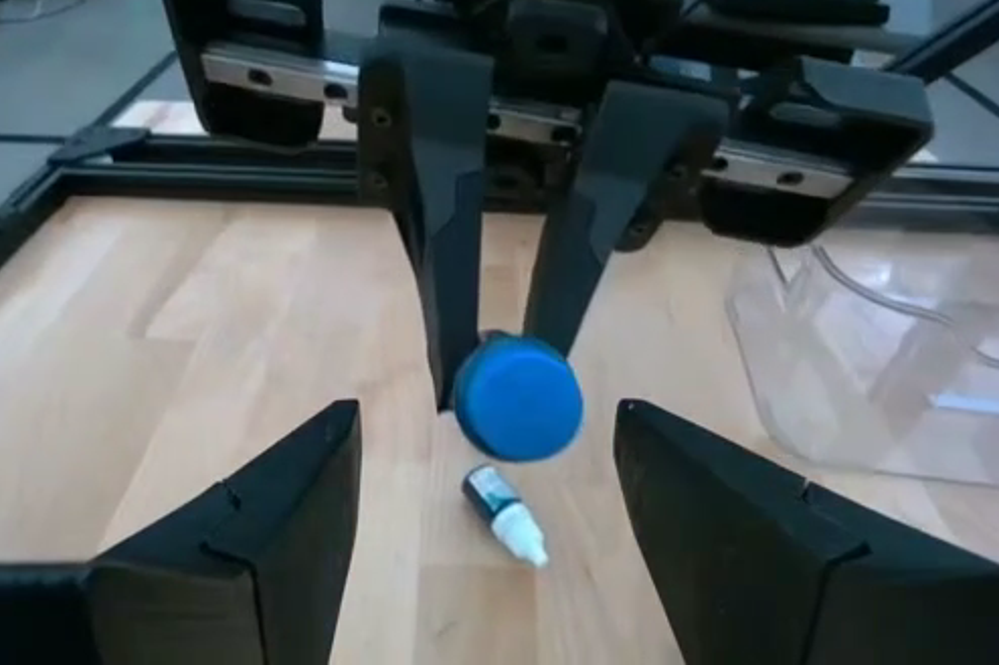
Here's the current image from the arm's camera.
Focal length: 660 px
**How far is the cap at pixel [516, 393] from my fingertips (cm)? Return JSON.**
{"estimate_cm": 1.4}

**sideways move needed to align with the small white bottle at pixel [494, 500] (cm)? Return JSON. Use signs: + is right.**
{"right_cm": 1.9}

**Check the wrist cam and decide if the hand goes up or down to aim at the small white bottle at pixel [494, 500]. Return JSON.**
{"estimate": "down"}

**How far in the gripper's pointing direction does the small white bottle at pixel [494, 500] lie beyond the fingertips (cm)? Return JSON.**
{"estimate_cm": 14.1}

